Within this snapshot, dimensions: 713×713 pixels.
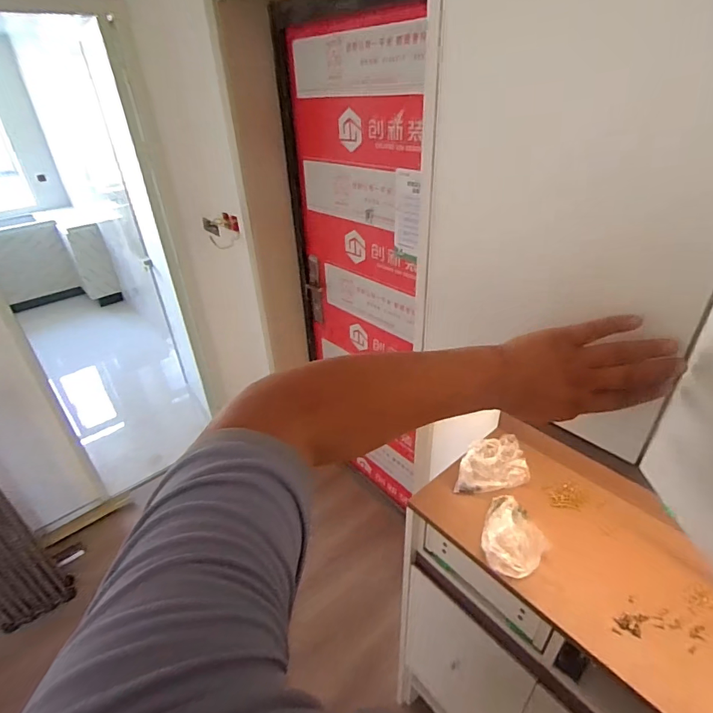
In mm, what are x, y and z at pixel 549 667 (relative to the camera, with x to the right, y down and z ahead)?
(370, 595, 824)

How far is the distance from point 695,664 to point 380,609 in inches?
65.54

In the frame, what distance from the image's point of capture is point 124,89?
2000 mm

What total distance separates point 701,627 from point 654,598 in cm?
6.9

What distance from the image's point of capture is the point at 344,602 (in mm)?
2161

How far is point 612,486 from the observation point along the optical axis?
97.2 centimetres

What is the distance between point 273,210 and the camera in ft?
6.478

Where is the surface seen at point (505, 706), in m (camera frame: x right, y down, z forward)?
(0.363, 0.850, 1.045)

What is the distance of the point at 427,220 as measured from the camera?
0.605 meters

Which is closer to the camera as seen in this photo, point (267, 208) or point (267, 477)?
point (267, 477)

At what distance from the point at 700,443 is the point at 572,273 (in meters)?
0.287

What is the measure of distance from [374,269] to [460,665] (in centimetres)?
131.9

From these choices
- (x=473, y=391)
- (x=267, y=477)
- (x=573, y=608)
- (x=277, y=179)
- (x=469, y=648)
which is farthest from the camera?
(x=277, y=179)

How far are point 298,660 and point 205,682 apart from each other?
1988 mm

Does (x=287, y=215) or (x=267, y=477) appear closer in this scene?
(x=267, y=477)

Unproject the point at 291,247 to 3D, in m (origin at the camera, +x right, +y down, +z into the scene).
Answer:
(-0.315, -0.529, 2.097)

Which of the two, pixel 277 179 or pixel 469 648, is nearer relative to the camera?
pixel 469 648

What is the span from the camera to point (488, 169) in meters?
0.567

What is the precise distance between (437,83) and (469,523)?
79.2 cm

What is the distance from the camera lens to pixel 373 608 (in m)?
2.119

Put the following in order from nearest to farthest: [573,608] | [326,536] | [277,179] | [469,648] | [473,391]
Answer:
[473,391] < [573,608] < [469,648] < [277,179] < [326,536]

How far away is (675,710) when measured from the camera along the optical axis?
0.640 m

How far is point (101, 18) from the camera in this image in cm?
184.4
